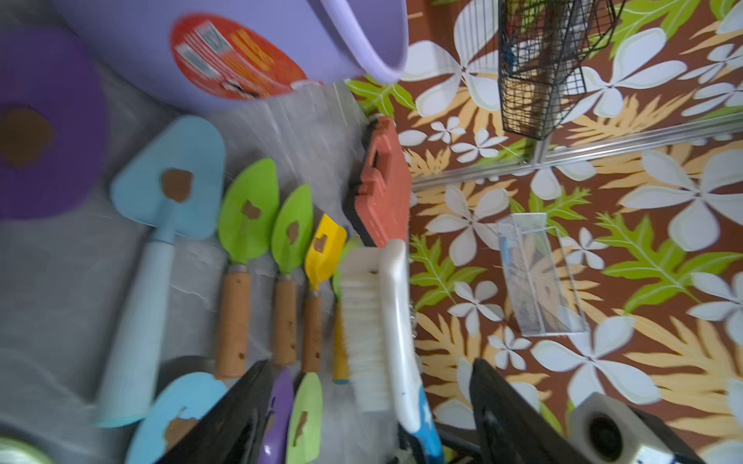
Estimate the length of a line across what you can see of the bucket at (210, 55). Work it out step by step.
Actual span ≈ 20.9 cm
Opposite edges: (98, 56), (406, 56)
Apparent span = 406 − 98 = 308 px
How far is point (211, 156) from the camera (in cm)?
22.1
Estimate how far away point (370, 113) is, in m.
0.638
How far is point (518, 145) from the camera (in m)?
0.737
